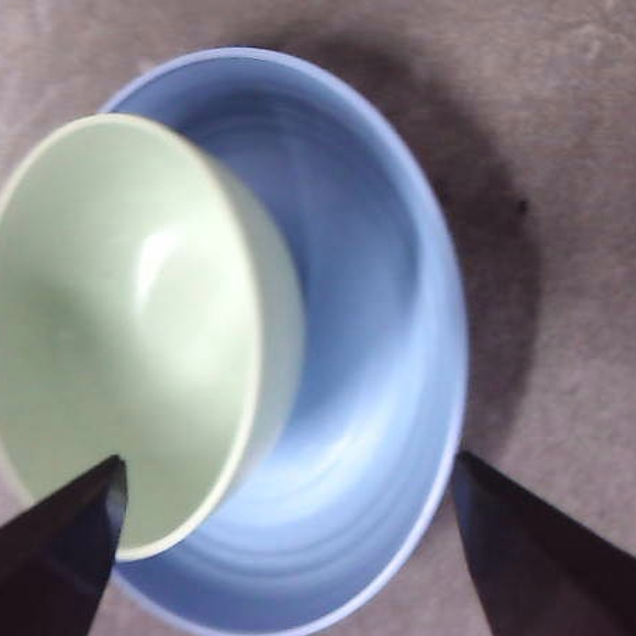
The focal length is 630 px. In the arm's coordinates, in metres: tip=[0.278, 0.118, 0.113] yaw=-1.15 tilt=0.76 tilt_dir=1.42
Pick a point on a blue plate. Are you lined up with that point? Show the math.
Blue plate: at (324, 521)
Where the gripper would land if lowered vertically: (446, 432)
Offset right in the image ≈ -0.049 m
Offset up in the image ≈ -0.037 m
Image right, in the arm's axes = (cos(yaw), sin(yaw)) = (cos(-1.15), sin(-1.15)) = (0.408, -0.913)
Image up, in the arm's axes = (-sin(yaw), cos(yaw)) = (0.913, 0.408)
Move = offset right × image right + offset up × image up = -0.049 × (0.408, -0.913) + (-0.037) × (0.913, 0.408) = (-0.054, 0.030) m
New position = tip + move = (0.278, 0.118) + (-0.054, 0.030) = (0.224, 0.148) m
Distance to move = √((-0.054)² + 0.030²) = 0.062 m
Lined up (within 0.02 m)? 0.062 ≥ 0.02, so no
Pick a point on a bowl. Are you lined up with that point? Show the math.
Bowl: at (140, 318)
Where the gripper would land if lowered vertically: (446, 432)
Offset right in the image ≈ -0.136 m
Offset up in the image ≈ 0.031 m
Image right, in the arm's axes = (cos(yaw), sin(yaw)) = (cos(-1.15), sin(-1.15)) = (0.408, -0.913)
Image up, in the arm's axes = (-sin(yaw), cos(yaw)) = (0.913, 0.408)
Move = offset right × image right + offset up × image up = -0.136 × (0.408, -0.913) + 0.031 × (0.913, 0.408) = (-0.027, 0.137) m
New position = tip + move = (0.278, 0.118) + (-0.027, 0.137) = (0.251, 0.255) m
Distance to move = √((-0.027)² + 0.137²) = 0.140 m
Lined up (within 0.02 m)? 0.140 ≥ 0.02, so no
